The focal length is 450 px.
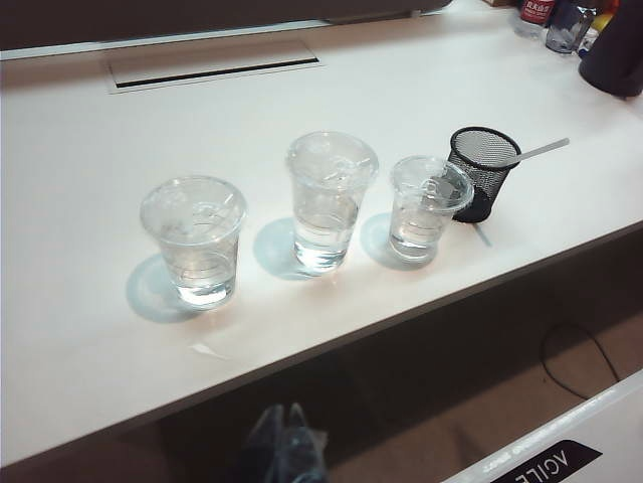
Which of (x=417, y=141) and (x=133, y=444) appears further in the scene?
(x=133, y=444)

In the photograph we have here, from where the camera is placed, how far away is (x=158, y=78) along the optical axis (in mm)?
798

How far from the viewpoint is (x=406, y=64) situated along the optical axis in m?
0.936

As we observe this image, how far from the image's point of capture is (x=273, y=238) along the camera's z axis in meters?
0.582

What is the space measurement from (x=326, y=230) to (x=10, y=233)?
37.6 centimetres

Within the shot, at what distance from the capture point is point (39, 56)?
2.638 ft

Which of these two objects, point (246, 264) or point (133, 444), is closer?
point (246, 264)

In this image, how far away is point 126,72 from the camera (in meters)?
0.799

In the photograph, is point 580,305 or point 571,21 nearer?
point 571,21

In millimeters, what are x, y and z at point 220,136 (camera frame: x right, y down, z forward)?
(-171, -166, 711)

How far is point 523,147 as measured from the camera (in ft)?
2.567

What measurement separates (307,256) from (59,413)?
0.937 feet

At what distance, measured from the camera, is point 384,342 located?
4.295 feet

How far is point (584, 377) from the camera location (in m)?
1.303

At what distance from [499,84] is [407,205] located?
55.7cm

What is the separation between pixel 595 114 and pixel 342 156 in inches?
26.19

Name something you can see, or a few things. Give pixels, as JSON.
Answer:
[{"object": "straw", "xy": [542, 150]}]

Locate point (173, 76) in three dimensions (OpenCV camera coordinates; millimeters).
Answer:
(-277, -292, 809)
